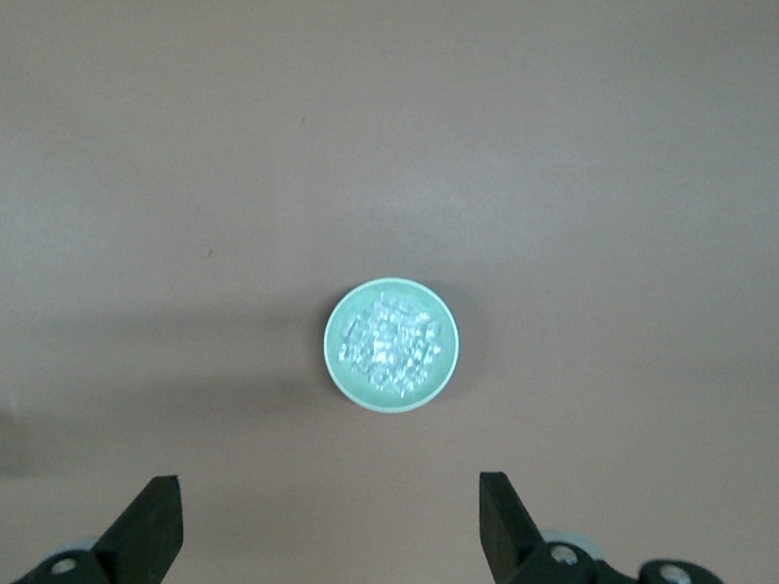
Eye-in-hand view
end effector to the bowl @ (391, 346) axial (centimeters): 37.0
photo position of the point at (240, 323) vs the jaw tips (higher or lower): higher
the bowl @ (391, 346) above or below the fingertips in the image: above
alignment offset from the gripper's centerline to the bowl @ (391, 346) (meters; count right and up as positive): 0.044, -0.034
